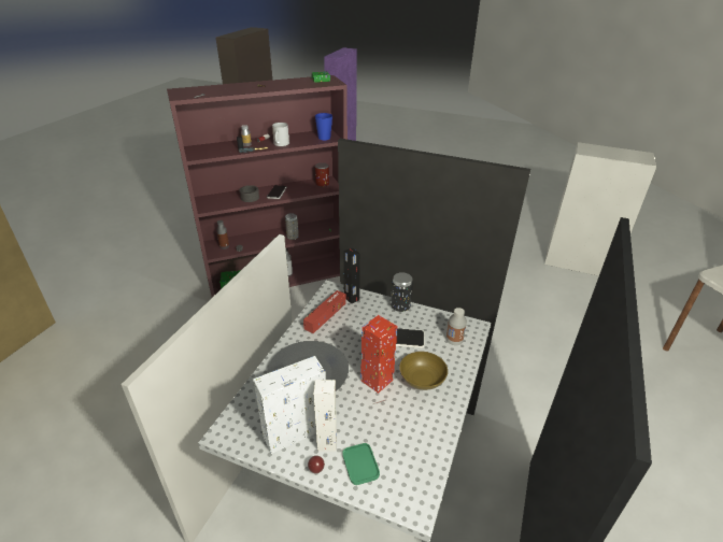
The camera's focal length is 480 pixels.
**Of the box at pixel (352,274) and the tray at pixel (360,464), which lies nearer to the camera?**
the tray

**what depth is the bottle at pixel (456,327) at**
145cm

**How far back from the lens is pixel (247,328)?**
164cm

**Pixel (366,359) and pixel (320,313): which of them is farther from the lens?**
pixel (320,313)

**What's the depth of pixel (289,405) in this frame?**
112cm

